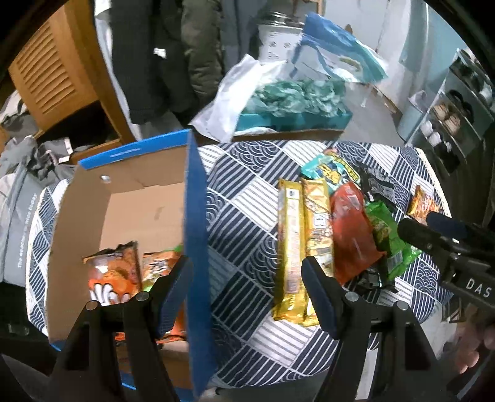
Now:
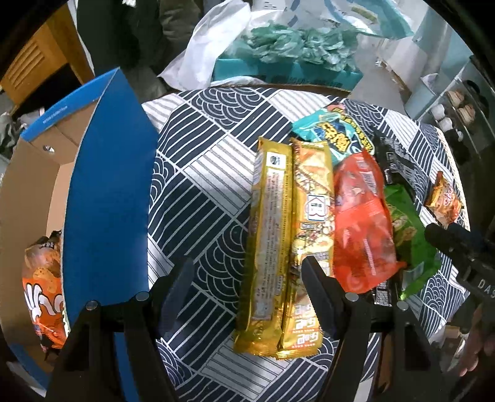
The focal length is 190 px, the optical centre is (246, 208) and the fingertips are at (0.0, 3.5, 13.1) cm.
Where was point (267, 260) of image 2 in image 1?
[292, 254]
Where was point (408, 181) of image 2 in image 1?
[388, 198]
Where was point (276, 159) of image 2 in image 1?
[293, 193]
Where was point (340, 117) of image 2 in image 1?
[333, 158]
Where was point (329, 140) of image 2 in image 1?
[326, 177]
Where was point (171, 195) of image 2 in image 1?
[225, 218]
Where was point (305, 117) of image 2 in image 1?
[309, 161]
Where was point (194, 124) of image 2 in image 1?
[234, 169]
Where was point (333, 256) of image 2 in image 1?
[333, 249]
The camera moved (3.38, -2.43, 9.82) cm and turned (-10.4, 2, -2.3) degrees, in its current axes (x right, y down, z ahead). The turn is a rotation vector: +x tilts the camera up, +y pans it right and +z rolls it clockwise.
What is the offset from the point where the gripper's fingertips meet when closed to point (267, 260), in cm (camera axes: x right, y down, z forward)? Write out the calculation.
Match in image 1: (292, 254)
Lens distortion: small
With the camera's turn undone = (292, 254) rotated by (10.4, -2, 2.3) degrees = (283, 220)
Parallax in y = 220 − 260 = -40 px
Pixels from centre = 220 − 208 = 12 px
Depth = (focal length × move down − pixels from centre × move ahead) / parallax = (190 × (-2.43) − 12 × 9.82) / (-40) = (-461.7 − 117.84) / (-40) = -579.54 / (-40) = 14.5 cm
Right of the camera = (x − centre x) × depth / focal length = (267 − 246) × 14.5 / 190 = 1.6 cm
Down from the camera = (y − centre y) × depth / focal length = (260 − 208) × 14.5 / 190 = 4.0 cm
From the fingertips = (right, down, depth) − fingertips = (1.6, 4.0, 14.5) − (0.0, 3.5, 13.1) = (1.6, 0.5, 1.4) cm
Would closing now pinch that exact spot? maybe
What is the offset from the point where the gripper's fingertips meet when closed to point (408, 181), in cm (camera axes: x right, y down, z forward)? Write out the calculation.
Match in image 1: (388, 198)
Lens distortion: too large to triangulate
Depth by eye ≈ 19.6 cm
Right of the camera ≈ 23.3 cm
Down from the camera ≈ -3.8 cm
From the fingertips = (right, down, depth) − fingertips = (23.3, -3.8, 19.6) − (0.0, 3.5, 13.1) = (23.3, -7.3, 6.5) cm
Would closing now pinch that exact spot? no
